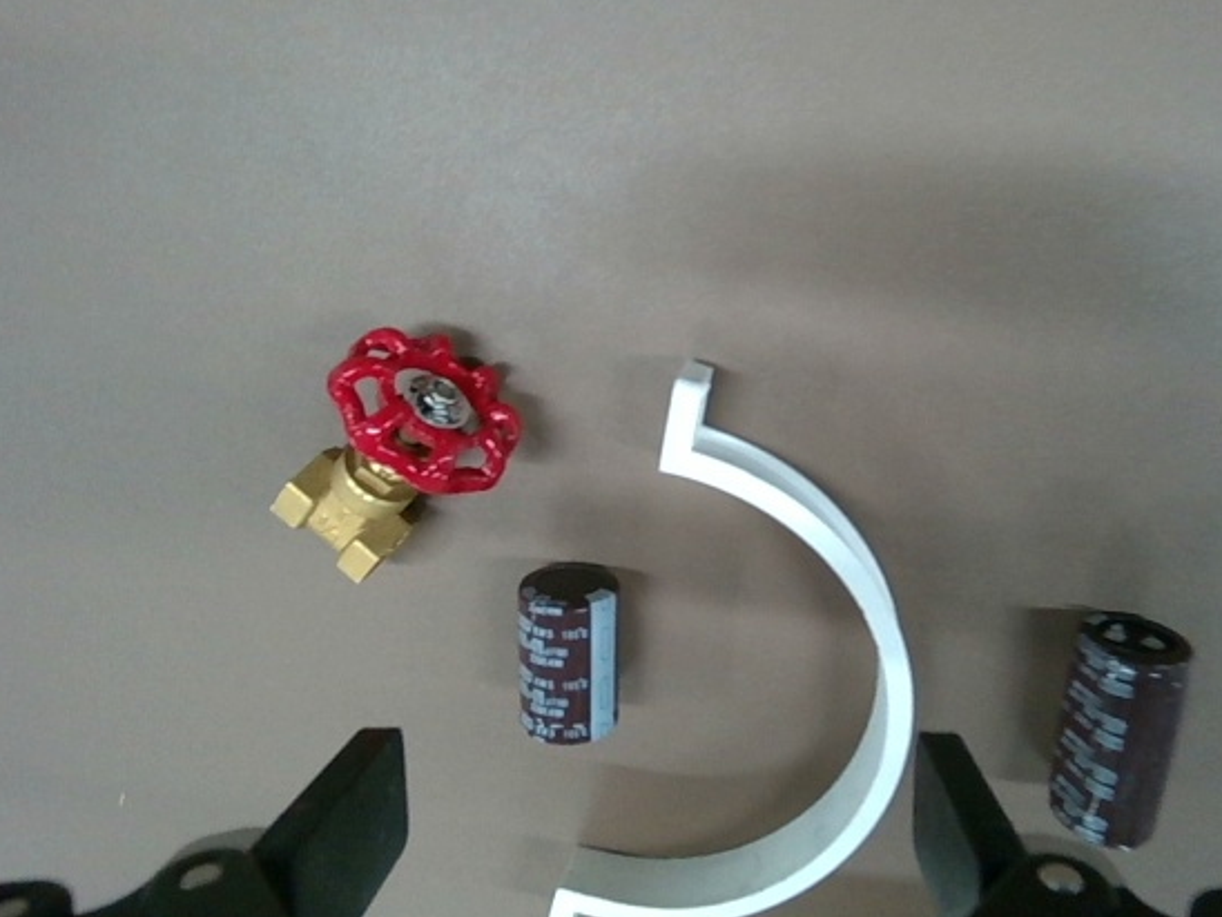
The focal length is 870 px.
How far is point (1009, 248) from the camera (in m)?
0.23
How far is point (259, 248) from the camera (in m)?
0.25
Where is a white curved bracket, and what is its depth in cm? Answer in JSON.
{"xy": [658, 893], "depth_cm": 28.1}
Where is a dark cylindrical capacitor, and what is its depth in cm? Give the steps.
Position in the image: (1120, 715)
Endpoints: (1093, 841), (1141, 619)
Apparent size = sqrt((1141 - 1093)**2 + (841 - 619)**2) = 227 px
Real size ~ 6.6 cm
Distance from the camera = focal length * real size / apparent size = 870 * 6.6 / 227 = 25.3 cm
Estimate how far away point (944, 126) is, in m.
0.22
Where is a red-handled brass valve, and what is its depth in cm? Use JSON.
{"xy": [431, 429], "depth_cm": 21.7}
